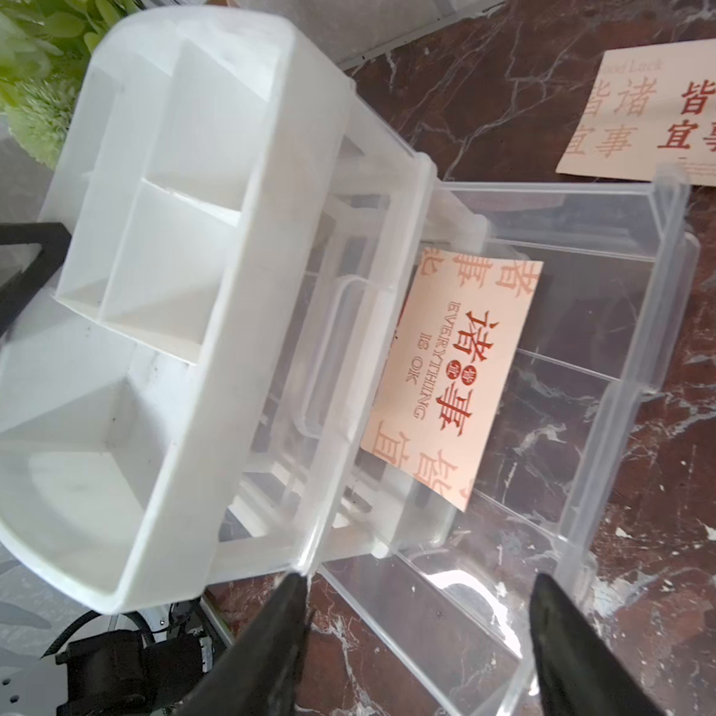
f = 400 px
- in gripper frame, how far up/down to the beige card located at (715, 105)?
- It's 4.3 inches up in the gripper's frame.
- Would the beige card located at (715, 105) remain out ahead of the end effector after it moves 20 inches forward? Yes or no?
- no
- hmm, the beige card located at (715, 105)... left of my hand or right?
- For the beige card located at (715, 105), it's right.
